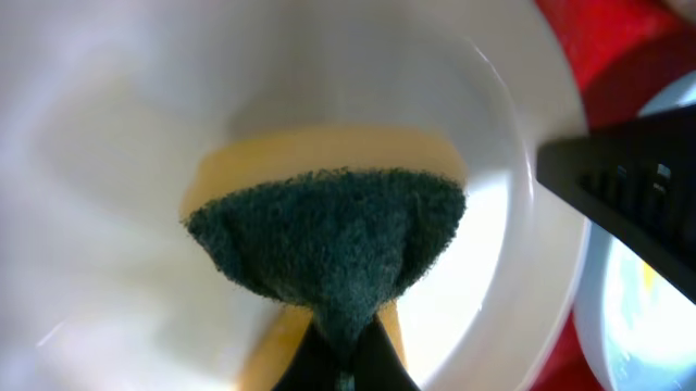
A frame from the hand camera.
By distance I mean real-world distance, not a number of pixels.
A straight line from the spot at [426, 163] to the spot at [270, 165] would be 5 centimeters long.
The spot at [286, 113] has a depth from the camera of 10 centimeters.
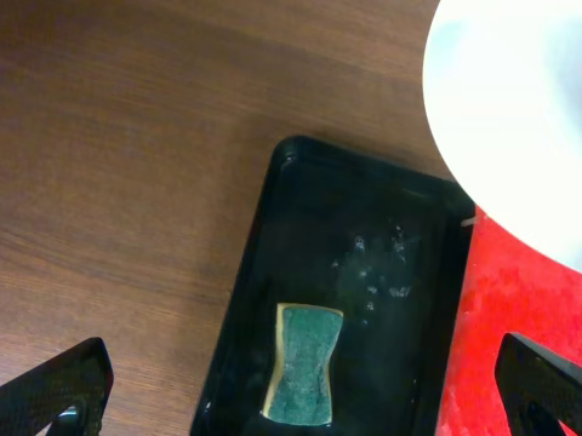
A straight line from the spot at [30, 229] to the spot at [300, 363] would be 26 centimeters long.
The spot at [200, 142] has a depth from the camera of 37 centimeters.
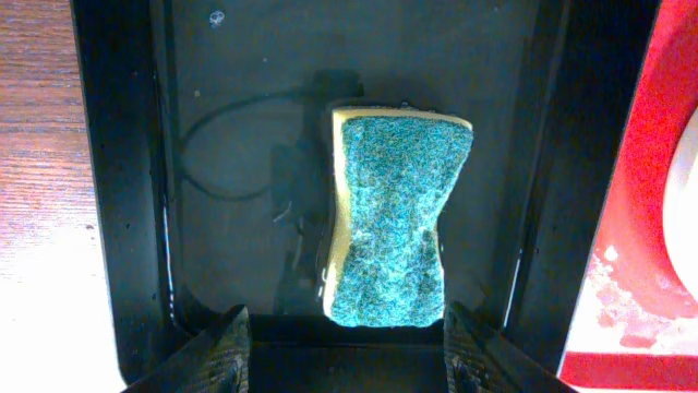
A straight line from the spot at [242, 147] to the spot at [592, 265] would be 19 centimeters long.
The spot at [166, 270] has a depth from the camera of 17 centimeters.
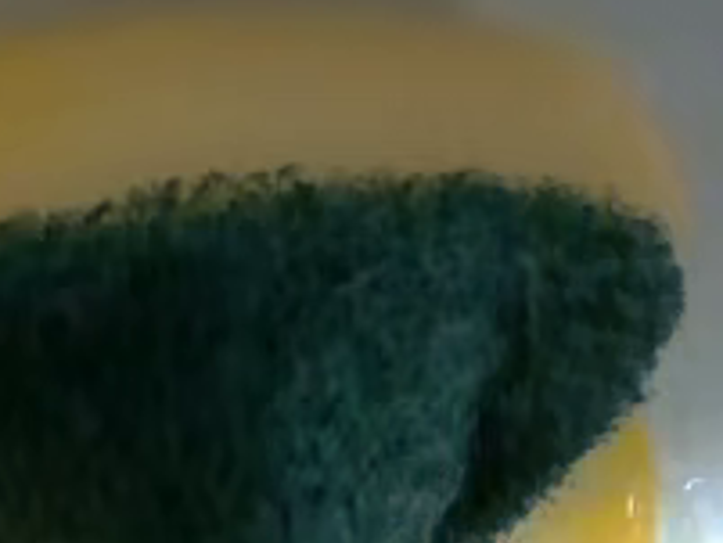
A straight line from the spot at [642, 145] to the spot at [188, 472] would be 5 centimeters long.
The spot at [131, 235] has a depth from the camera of 8 centimeters.
